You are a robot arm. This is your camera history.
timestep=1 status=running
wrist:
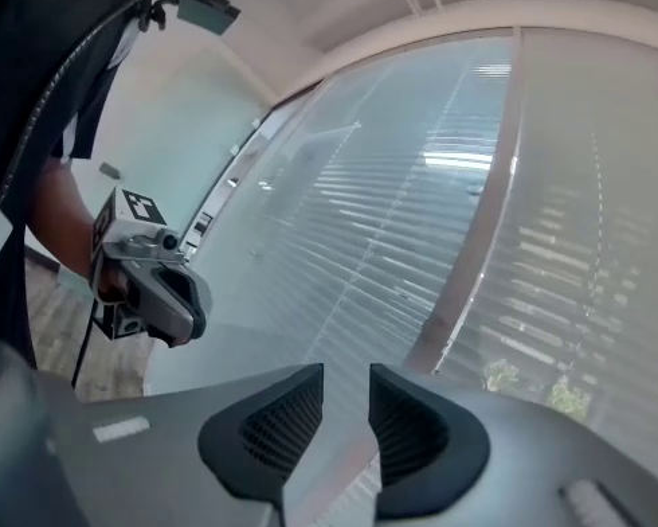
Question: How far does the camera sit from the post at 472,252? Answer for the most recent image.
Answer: 8.9 inches.

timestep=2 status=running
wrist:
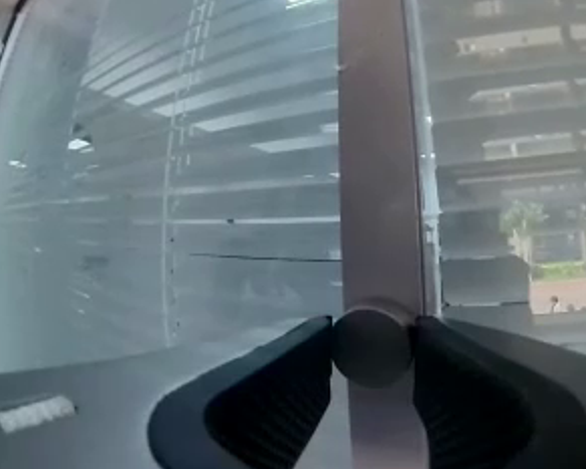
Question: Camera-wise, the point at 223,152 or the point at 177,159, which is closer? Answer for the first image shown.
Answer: The point at 177,159.

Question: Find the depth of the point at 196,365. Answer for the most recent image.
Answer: 9.0 inches.

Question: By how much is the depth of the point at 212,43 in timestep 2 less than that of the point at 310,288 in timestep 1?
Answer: 7.5 inches.

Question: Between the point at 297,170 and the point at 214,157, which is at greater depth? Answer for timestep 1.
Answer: The point at 214,157.

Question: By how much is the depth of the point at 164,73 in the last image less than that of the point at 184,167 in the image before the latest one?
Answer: 45.8 inches.

